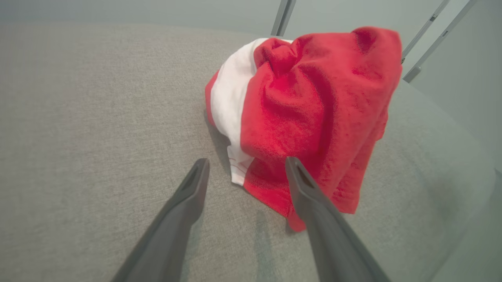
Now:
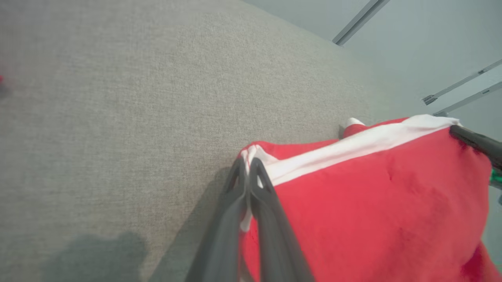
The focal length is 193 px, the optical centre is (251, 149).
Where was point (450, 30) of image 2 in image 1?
out of view
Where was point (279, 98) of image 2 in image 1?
[146, 71]
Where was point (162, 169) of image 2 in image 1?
out of view
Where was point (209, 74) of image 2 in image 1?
[65, 67]
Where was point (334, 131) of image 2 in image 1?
hidden
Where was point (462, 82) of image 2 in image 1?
[419, 35]
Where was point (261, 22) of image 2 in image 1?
[143, 27]
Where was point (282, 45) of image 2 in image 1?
[164, 37]
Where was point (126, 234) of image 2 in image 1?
out of view
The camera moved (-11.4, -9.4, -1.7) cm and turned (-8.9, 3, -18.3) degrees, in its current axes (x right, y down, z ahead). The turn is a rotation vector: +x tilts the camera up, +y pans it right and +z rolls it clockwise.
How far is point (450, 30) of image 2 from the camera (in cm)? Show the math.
In image 1: out of view, so can't triangulate
Depth by eye ≈ 74.5 cm
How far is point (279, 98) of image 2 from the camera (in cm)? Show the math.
In image 1: (146, 71)
Lens distortion: small
With the camera's turn undone = (146, 71) rotated by (8.9, -3, 18.3) degrees = (161, -5)
Parallax in x = 161 - 279 = -118 px
Pixels from centre = 161 - 251 = -90 px
Depth = (focal length × move right - pixels from centre × move ahead) / parallax = (193 × (-11.4) - (-90) × (-1.7)) / (-118) = (-2200.2 - 153) / (-118) = -2353.2 / (-118) = 19.9 cm
